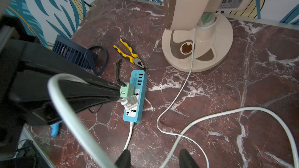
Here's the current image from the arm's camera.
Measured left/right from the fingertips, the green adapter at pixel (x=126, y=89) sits 8.0 cm to the left.
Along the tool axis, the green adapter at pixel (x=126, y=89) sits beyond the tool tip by 21.8 cm.
